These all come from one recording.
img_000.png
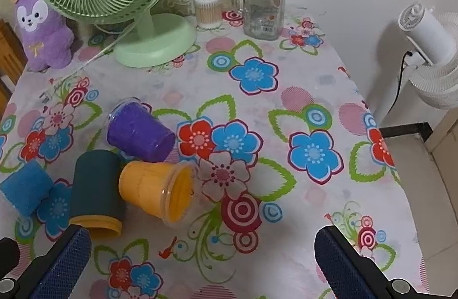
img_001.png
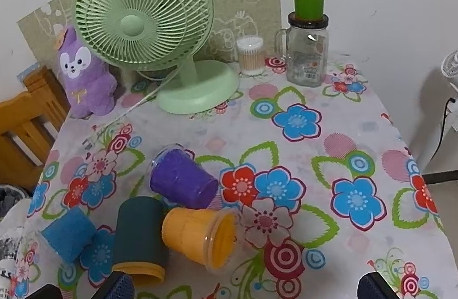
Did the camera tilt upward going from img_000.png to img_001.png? yes
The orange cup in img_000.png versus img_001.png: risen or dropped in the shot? risen
